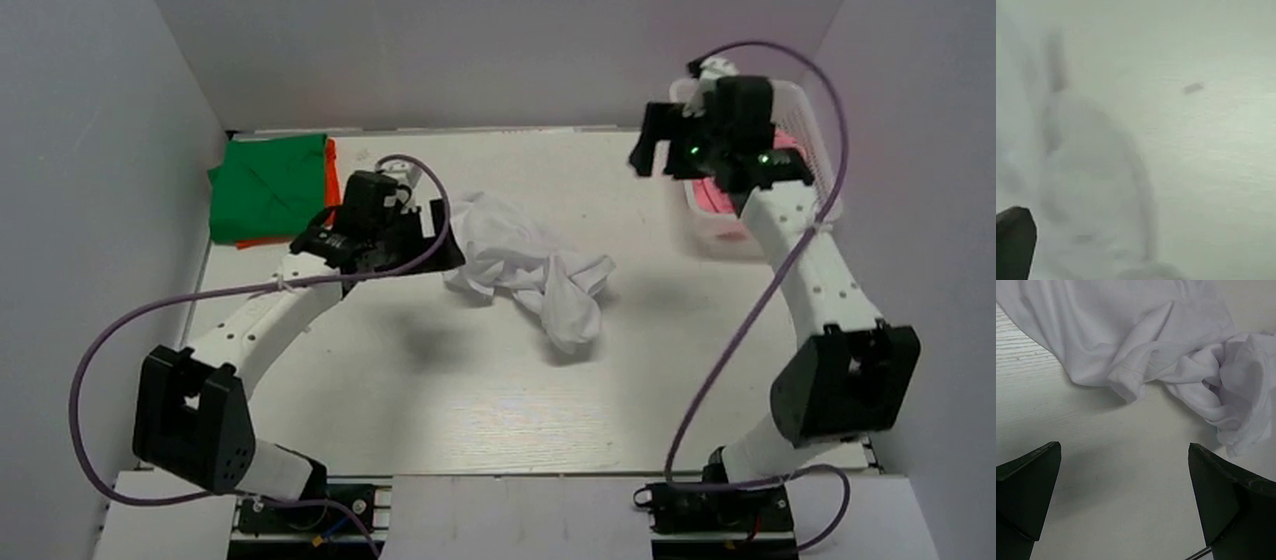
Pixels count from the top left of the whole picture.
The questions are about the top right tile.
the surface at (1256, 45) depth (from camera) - 0.394 metres.
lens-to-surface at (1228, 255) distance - 0.382 metres.
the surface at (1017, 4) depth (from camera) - 0.461 metres.
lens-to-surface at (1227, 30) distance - 0.403 metres.
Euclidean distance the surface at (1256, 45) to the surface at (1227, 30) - 0.025 metres.
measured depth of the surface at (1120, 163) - 0.416 metres.
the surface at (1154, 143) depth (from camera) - 0.410 metres.
